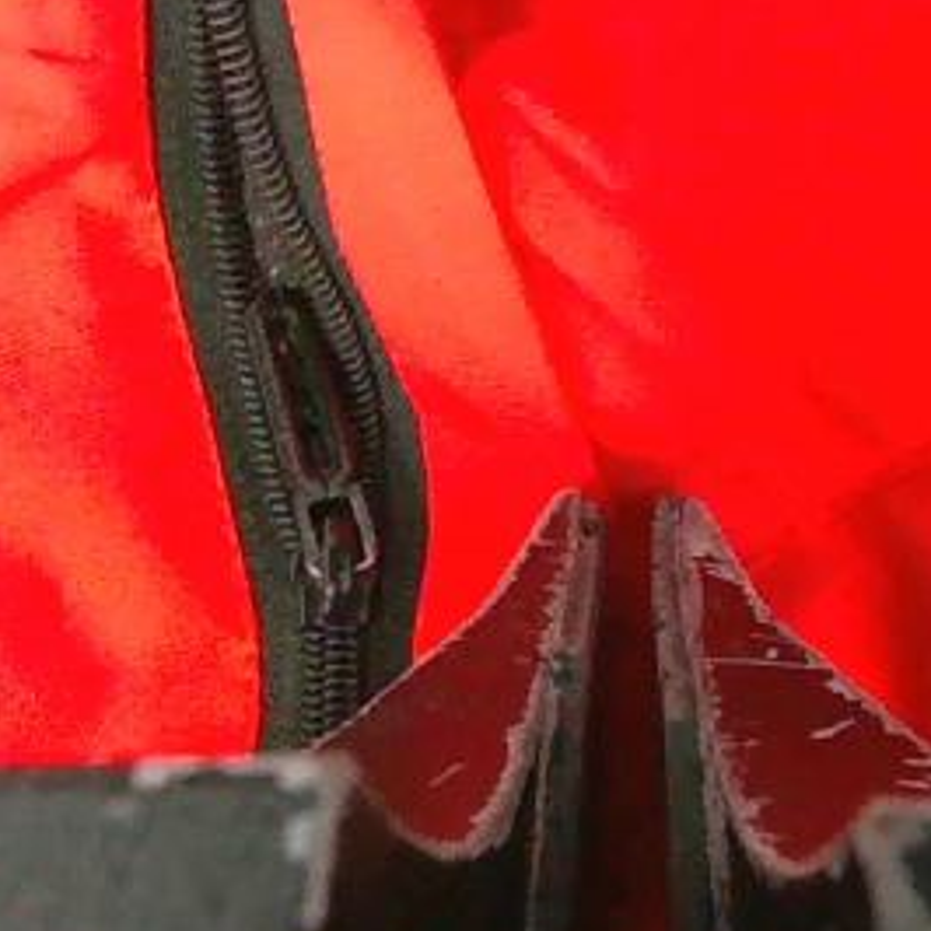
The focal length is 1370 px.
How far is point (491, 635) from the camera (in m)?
0.104
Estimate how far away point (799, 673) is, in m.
0.098
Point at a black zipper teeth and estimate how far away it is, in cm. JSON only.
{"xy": [271, 271], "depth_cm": 13.9}
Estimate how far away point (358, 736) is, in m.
0.087
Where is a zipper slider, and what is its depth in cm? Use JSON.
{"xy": [309, 425], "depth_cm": 13.8}
